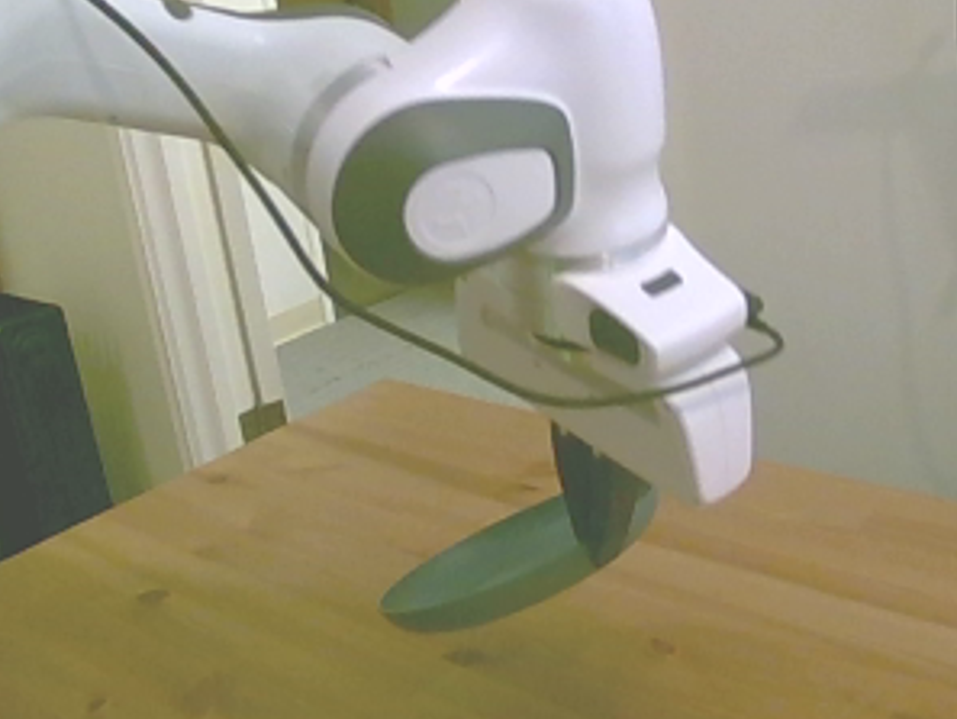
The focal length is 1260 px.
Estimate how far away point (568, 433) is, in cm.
69.2
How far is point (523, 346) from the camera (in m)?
0.682
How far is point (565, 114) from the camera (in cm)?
55.0
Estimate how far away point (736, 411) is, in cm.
60.0
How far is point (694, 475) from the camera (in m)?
0.598
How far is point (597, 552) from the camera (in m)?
0.714
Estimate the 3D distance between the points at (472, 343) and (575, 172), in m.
0.198
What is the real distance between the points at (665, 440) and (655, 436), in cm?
0.7
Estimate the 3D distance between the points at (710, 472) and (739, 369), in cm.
5.1
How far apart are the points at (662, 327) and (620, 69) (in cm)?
11.8
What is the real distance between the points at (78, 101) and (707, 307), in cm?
29.4
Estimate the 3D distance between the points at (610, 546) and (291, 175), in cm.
29.2
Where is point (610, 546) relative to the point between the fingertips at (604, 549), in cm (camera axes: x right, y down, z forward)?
0.3, -0.6, -1.5
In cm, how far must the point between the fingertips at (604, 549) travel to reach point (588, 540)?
1.6
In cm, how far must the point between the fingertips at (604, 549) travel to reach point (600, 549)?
2.0
